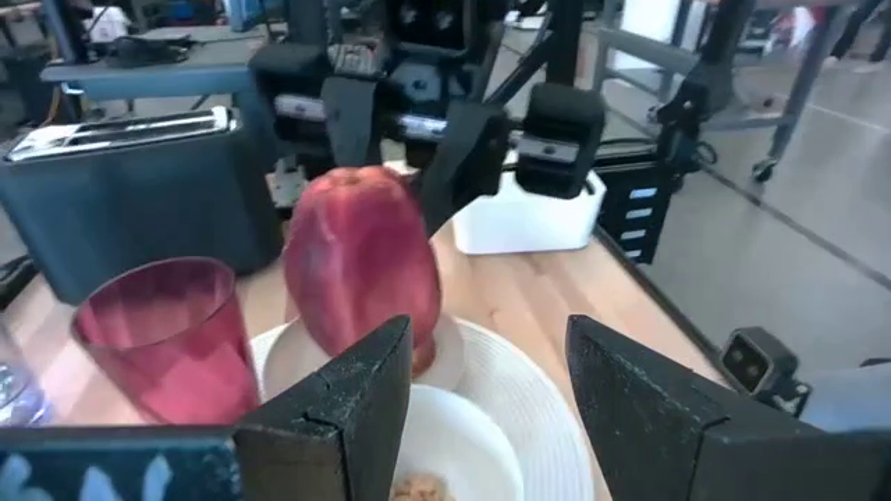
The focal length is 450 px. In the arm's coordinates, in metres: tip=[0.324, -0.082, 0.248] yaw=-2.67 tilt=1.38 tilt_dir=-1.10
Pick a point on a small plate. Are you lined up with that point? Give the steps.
Small plate: at (295, 359)
Where the gripper would land if lowered vertically: below the picture
Error right in the picture ≈ -0.160 m
Error up in the picture ≈ 0.239 m
Picture right, in the arm's axes = (cos(yaw), sin(yaw)) = (cos(-2.67), sin(-2.67)) = (-0.891, -0.454)
Picture up, in the arm's axes = (-sin(yaw), cos(yaw)) = (0.454, -0.891)
Move = error right * picture right + error up * picture up = -0.160 * (-0.891, -0.454) + 0.239 * (0.454, -0.891) = (0.251, -0.140) m
New position = tip + move = (0.324, -0.082) + (0.251, -0.140) = (0.575, -0.222) m
Distance to move = sqrt(0.251^2 + (-0.140)^2) = 0.287 m
Lined up (within 0.02 m)? 0.287 >= 0.02, so no
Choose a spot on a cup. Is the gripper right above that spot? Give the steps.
Cup: at (159, 322)
Where the gripper would land if lowered vertically: below the picture
Error right in the picture ≈ -0.217 m
Error up in the picture ≈ 0.163 m
Picture right, in the arm's axes = (cos(yaw), sin(yaw)) = (cos(-2.67), sin(-2.67)) = (-0.891, -0.454)
Picture up, in the arm's axes = (-sin(yaw), cos(yaw)) = (0.454, -0.891)
Move = error right * picture right + error up * picture up = -0.217 * (-0.891, -0.454) + 0.163 * (0.454, -0.891) = (0.267, -0.047) m
New position = tip + move = (0.324, -0.082) + (0.267, -0.047) = (0.591, -0.129) m
Distance to move = sqrt(0.267^2 + (-0.047)^2) = 0.271 m
Lined up (within 0.02 m)? 0.271 >= 0.02, so no
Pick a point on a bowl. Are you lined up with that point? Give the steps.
Bowl: at (455, 447)
Where the gripper would land if lowered vertically: below the picture
Error right in the picture ≈ -0.007 m
Error up in the picture ≈ 0.117 m
Picture right, in the arm's axes = (cos(yaw), sin(yaw)) = (cos(-2.67), sin(-2.67)) = (-0.891, -0.454)
Picture up, in the arm's axes = (-sin(yaw), cos(yaw)) = (0.454, -0.891)
Move = error right * picture right + error up * picture up = -0.007 * (-0.891, -0.454) + 0.117 * (0.454, -0.891) = (0.059, -0.101) m
New position = tip + move = (0.324, -0.082) + (0.059, -0.101) = (0.383, -0.183) m
Distance to move = sqrt(0.059^2 + (-0.101)^2) = 0.117 m
Lined up (within 0.02 m)? 0.117 >= 0.02, so no
